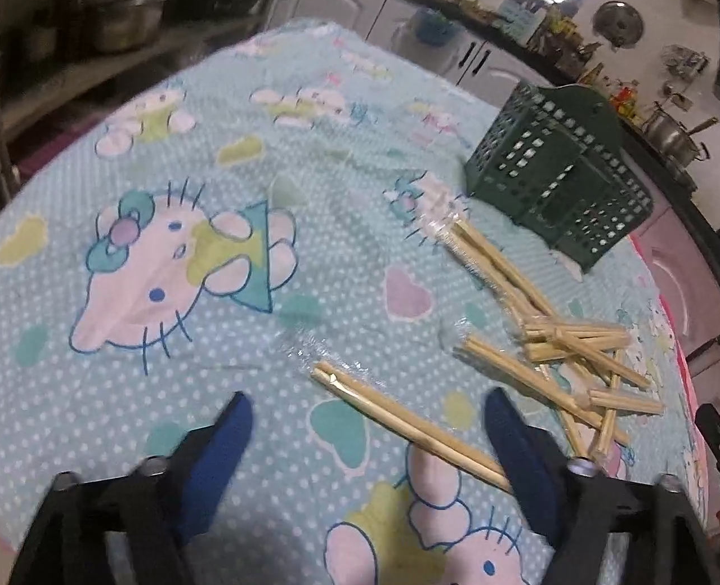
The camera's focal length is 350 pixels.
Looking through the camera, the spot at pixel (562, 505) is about 0.06 metres away.
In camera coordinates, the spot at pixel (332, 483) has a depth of 0.12 metres.
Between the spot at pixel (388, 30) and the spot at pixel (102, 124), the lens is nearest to the spot at pixel (102, 124).
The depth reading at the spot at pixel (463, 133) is 0.41 metres.
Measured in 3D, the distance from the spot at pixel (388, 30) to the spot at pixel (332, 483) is 1.45 metres.
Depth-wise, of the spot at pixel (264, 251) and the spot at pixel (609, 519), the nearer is the spot at pixel (609, 519).
